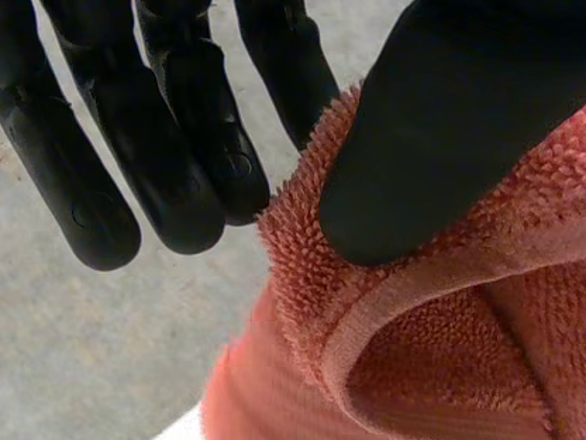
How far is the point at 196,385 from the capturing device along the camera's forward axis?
0.734 metres

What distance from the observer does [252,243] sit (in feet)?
2.467

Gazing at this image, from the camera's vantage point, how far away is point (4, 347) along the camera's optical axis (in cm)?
64.6

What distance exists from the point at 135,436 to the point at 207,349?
0.493 ft

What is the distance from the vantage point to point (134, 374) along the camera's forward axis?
2.310ft

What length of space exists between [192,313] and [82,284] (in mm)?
147

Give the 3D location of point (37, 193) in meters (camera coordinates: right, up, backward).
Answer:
(-0.310, 0.032, -0.652)

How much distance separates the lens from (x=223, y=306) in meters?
0.743

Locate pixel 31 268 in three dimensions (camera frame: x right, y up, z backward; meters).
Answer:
(-0.321, -0.059, -0.654)

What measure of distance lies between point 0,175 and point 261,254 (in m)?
0.341

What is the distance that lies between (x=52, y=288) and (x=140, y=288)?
0.107 m

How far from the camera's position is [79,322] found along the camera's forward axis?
0.676m

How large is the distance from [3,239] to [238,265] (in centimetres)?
29.7

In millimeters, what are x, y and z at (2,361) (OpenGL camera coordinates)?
(-359, -174, -646)

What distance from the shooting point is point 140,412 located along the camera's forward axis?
27.92 inches

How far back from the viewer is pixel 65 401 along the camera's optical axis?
0.675m

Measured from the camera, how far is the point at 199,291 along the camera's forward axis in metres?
0.730

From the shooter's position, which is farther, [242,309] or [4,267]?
[242,309]

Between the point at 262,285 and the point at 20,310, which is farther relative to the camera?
the point at 262,285

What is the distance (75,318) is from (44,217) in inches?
5.16
